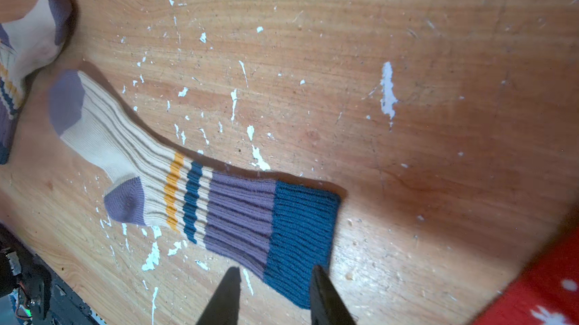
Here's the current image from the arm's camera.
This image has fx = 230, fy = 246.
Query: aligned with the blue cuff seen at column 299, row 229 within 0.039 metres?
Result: yep
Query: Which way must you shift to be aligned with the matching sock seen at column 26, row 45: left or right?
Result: left
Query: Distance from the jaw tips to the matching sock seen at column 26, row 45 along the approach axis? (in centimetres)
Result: approximately 25.1 centimetres
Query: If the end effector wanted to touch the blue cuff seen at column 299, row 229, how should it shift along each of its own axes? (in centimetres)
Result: 1.5 centimetres right, 2.2 centimetres down, 4.9 centimetres forward
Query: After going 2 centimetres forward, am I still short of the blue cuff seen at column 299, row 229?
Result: yep
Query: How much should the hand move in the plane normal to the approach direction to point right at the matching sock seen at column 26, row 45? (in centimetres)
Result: 32.2 centimetres left, 6.8 centimetres up
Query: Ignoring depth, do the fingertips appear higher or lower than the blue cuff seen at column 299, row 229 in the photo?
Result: lower
